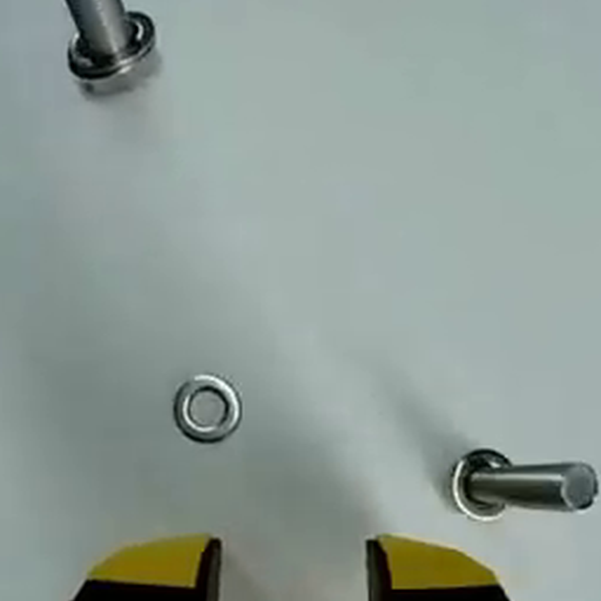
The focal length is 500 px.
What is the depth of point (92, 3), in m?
0.14
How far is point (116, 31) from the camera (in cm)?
15.7
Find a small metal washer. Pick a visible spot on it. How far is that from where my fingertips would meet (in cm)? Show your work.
Where the fingertips would meet: at (312, 527), depth ≈ 12.8 cm
Small metal washer: at (203, 386), depth ≈ 14.3 cm
Forward = object depth − fingertip depth = 14.3 − 12.8 = 1.5 cm
Right of the fingertips ≈ -3.1 cm
Down from the fingertips ≈ -3.7 cm
Distance = √(forward² + right² + down²) = √(1.5² + (-3.1)² + (-3.7)²) = 5.1 cm
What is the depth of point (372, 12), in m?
0.19
